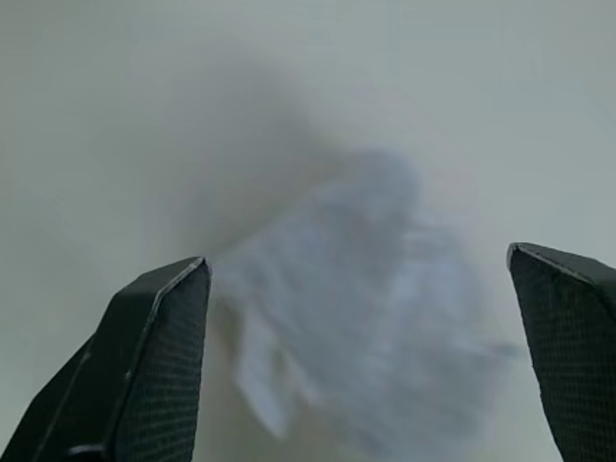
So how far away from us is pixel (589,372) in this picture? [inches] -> 3 inches
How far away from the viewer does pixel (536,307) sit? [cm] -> 9 centimeters
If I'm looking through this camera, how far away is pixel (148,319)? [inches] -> 3 inches
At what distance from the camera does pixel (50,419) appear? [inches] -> 2 inches
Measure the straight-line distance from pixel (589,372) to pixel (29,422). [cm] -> 7 centimeters
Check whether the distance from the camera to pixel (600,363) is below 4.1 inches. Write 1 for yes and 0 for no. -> 1
